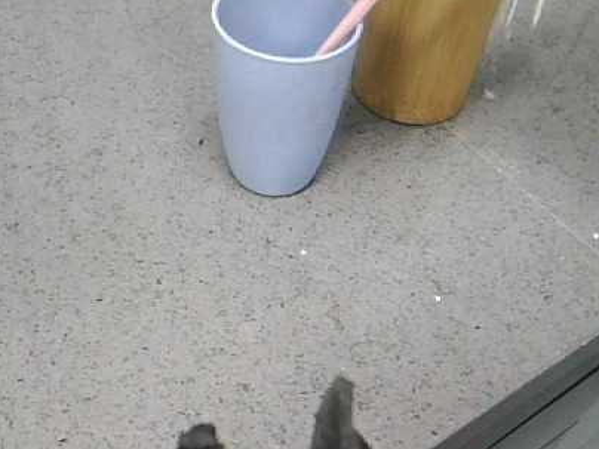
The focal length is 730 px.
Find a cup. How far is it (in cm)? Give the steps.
Pixel: (280, 100)
Edges: (217, 92), (347, 92)
Span in the image = 347 − 217 = 130 px
Physical span ≈ 7.0 cm
Distance = focal length × physical span / span in the image = 730 × 7.0 / 130 = 39.3 cm
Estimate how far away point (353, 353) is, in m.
0.383
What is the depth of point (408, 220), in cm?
44.4
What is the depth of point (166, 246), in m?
0.417
